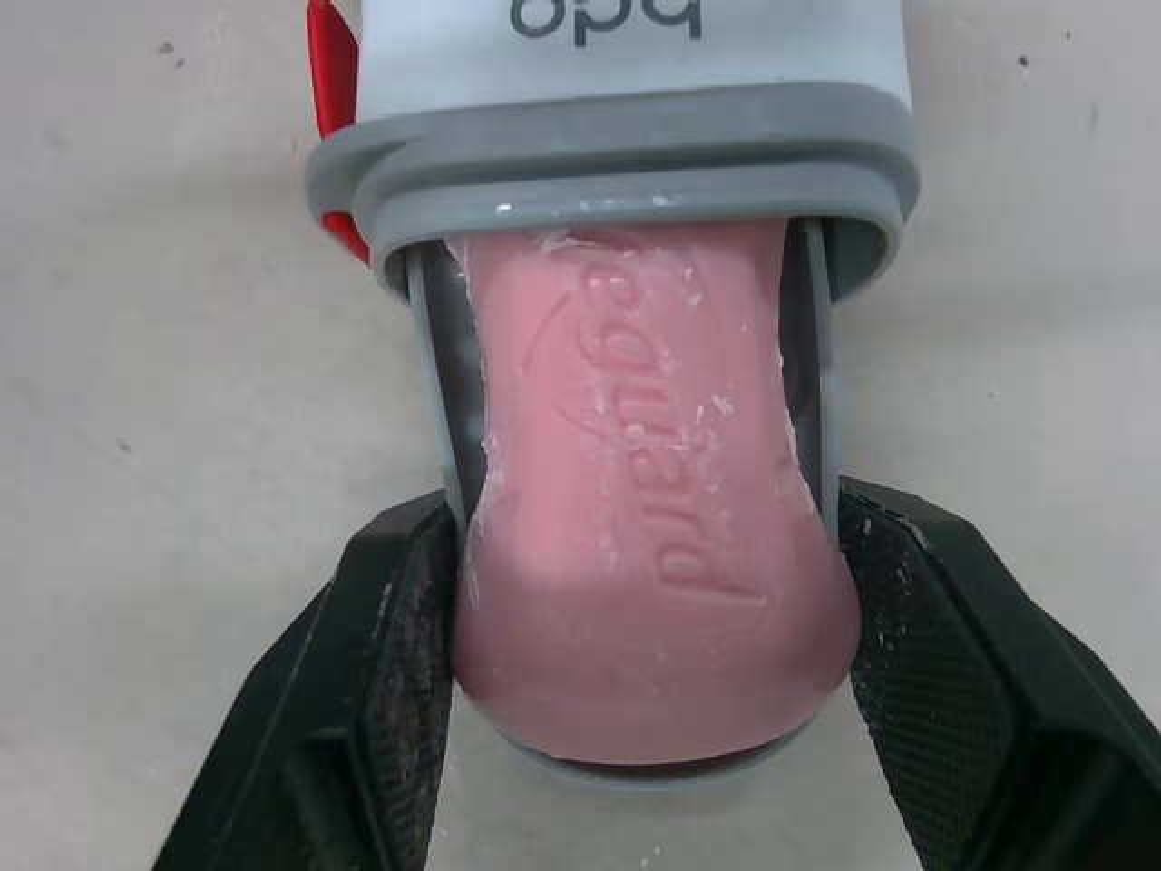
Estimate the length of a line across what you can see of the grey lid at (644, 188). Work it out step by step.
Real size ≈ 6.7 cm
Edges: (307, 186), (916, 191)
Apparent size = √((916 − 307)² + (191 − 186)²) = 609 px
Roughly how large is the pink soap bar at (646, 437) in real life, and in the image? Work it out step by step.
Real size ≈ 5.7 cm
Edges: (636, 229), (662, 762)
Apparent size = √((662 − 636)² + (762 − 229)²) = 534 px
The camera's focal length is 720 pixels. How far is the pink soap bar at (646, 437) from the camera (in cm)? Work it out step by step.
Depth = focal length × real size / apparent size = 720 × 5.7 / 534 = 7.7 cm
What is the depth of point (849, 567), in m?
0.089
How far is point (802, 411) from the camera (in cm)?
8.8
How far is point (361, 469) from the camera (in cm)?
11.4
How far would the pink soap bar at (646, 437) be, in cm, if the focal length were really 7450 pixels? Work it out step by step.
Depth = focal length × real size / apparent size = 7450 × 5.7 / 534 = 79.5 cm
